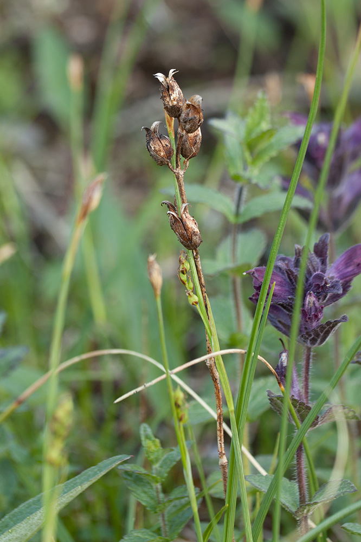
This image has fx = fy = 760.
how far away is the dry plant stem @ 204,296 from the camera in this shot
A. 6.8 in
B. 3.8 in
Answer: A
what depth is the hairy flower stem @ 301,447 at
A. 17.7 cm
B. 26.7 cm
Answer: A
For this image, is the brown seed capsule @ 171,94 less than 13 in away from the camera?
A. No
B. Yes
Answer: B
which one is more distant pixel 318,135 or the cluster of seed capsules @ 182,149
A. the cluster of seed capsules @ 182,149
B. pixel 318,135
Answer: B
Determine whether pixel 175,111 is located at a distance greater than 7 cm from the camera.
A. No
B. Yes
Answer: B
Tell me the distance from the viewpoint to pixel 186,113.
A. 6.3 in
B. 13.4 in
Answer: A
